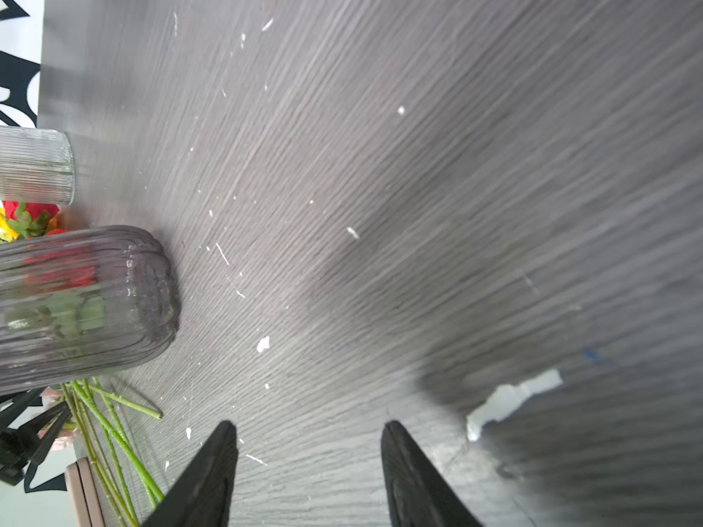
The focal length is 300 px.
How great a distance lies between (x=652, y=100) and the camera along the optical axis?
7.0 cm

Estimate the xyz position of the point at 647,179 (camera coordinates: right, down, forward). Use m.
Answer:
(0.062, -0.017, 0.072)

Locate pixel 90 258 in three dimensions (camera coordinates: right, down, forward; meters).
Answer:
(-0.167, -0.003, 0.169)

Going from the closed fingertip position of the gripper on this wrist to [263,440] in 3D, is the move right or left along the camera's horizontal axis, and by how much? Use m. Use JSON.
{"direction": "left", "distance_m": 0.038}

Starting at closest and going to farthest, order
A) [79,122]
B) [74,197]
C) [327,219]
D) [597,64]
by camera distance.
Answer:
[597,64], [327,219], [79,122], [74,197]

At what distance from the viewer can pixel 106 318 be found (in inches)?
6.61

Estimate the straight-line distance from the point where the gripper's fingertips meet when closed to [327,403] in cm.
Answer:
4.0

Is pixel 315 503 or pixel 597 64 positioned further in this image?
pixel 315 503

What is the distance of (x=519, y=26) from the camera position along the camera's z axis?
8.0 centimetres

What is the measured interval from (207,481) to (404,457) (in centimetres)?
5.1

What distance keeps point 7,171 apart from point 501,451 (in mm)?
473

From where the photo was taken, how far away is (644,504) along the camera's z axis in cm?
7.8

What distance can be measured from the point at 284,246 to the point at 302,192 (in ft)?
0.083

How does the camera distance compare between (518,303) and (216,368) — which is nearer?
(518,303)

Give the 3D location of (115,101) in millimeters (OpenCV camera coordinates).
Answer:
(-198, -127, 225)

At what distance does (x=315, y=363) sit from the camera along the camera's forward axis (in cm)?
13.3

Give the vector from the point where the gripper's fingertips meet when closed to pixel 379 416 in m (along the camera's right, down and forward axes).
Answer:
(0.023, 0.005, 0.024)

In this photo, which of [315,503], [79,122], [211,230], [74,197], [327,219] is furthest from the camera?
[74,197]

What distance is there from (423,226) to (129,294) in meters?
0.189

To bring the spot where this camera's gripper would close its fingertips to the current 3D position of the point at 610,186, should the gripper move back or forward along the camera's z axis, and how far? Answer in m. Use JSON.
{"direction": "back", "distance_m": 0.018}

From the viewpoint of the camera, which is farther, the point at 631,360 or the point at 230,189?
the point at 230,189

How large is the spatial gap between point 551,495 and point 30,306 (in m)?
0.247

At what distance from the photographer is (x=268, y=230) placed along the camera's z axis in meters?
0.140

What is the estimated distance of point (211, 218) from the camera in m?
0.166

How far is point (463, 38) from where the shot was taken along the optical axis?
3.39 inches

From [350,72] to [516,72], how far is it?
52 millimetres

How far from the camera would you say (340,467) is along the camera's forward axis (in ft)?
0.435
